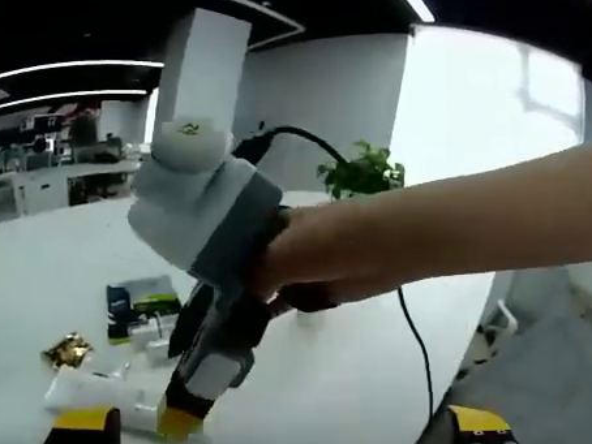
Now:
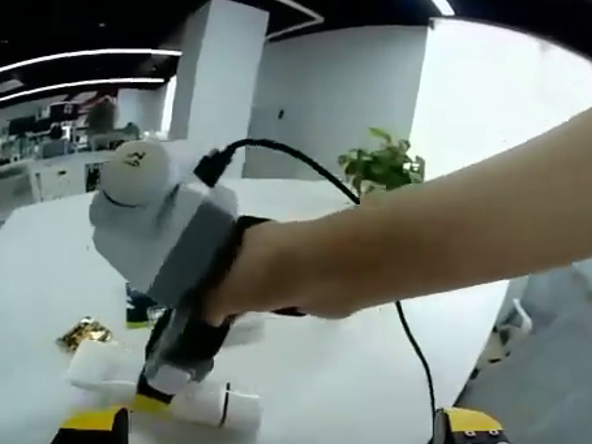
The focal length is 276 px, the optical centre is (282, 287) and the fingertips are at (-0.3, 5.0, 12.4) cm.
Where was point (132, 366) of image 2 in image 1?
[114, 381]
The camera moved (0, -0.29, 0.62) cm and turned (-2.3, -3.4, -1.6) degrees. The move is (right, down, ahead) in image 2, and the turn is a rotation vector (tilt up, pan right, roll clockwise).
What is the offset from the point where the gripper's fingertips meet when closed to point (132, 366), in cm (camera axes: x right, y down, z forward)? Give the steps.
Same point in image 1: (114, 381)
Lens distortion: too large to triangulate
Estimated depth ≈ 22.5 cm
Right of the camera ≈ -14.1 cm
Down from the camera ≈ 7.5 cm
Offset = (right, down, depth) - fingertips = (-14.1, 7.5, 22.5) - (-0.3, 5.0, 12.4) = (-13.8, 2.5, 10.1) cm
Between the fingers? no
